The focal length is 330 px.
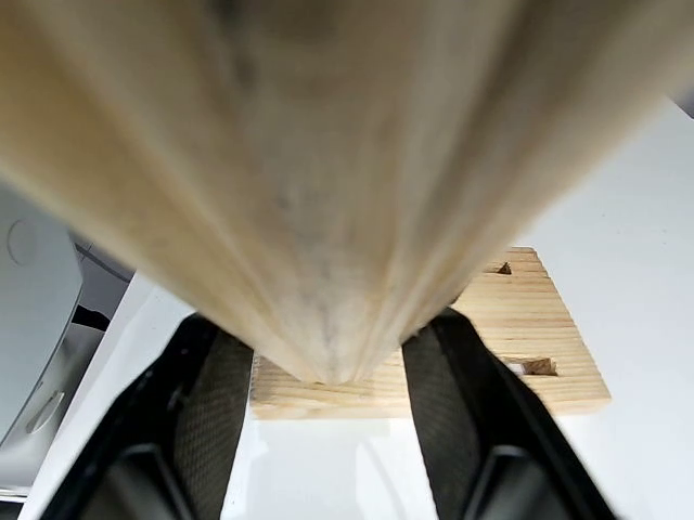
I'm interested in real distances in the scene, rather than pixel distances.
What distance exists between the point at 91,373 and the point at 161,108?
0.776 ft

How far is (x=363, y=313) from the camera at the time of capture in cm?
6.7

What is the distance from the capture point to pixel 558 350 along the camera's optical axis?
18.9 cm

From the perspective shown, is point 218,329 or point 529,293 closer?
point 218,329

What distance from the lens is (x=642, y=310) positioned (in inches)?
11.13

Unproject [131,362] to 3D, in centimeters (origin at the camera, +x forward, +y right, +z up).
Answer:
(22.2, -14.1, -5.6)

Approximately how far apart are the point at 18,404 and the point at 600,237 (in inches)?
18.19

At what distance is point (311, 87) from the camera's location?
1.61 inches

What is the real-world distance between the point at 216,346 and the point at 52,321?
18.0 cm

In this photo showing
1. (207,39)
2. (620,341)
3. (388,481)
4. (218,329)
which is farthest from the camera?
(620,341)

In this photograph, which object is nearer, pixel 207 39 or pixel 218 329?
pixel 207 39

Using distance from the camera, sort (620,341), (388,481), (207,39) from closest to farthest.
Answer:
(207,39) < (388,481) < (620,341)

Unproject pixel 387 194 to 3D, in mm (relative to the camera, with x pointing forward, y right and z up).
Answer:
(49, 7, 13)

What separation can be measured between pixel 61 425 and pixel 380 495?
0.637ft

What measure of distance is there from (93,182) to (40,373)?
185 mm

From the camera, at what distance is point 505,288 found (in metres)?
0.209

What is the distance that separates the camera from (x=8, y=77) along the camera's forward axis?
0.152 ft

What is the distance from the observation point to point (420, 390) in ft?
0.257

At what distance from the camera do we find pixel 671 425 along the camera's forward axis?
0.226 m

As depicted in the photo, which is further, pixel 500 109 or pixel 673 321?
pixel 673 321

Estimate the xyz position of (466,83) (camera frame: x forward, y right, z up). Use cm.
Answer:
(4.2, 1.6, 2.5)

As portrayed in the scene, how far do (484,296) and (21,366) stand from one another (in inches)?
9.92

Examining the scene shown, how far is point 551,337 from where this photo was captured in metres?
0.192
